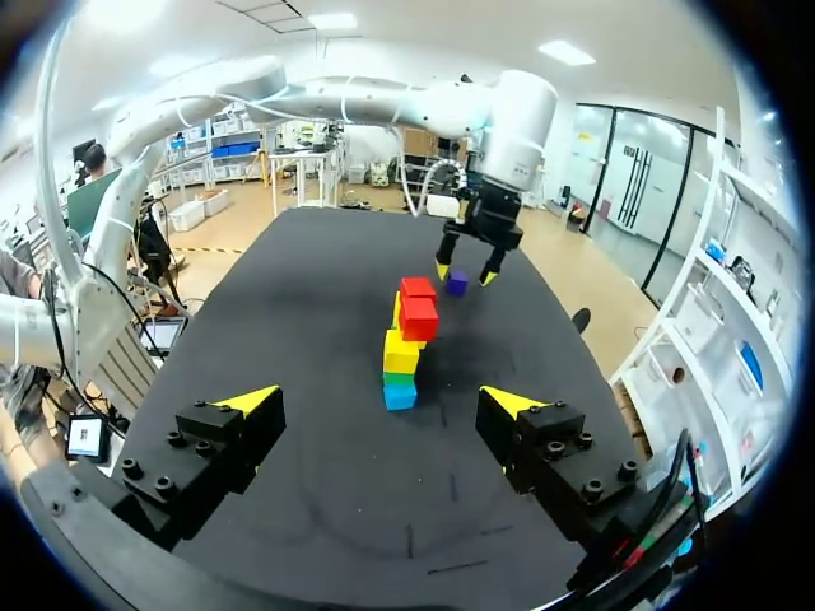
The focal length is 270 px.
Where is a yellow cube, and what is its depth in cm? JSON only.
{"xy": [400, 359], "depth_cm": 24.7}
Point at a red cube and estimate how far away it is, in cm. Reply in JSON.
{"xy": [417, 315], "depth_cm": 23.9}
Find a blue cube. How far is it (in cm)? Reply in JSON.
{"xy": [400, 395], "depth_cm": 27.0}
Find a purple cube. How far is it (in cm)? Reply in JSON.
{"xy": [456, 279], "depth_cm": 46.0}
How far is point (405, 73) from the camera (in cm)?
301.9
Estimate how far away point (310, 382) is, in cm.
30.1
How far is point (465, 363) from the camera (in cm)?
35.0
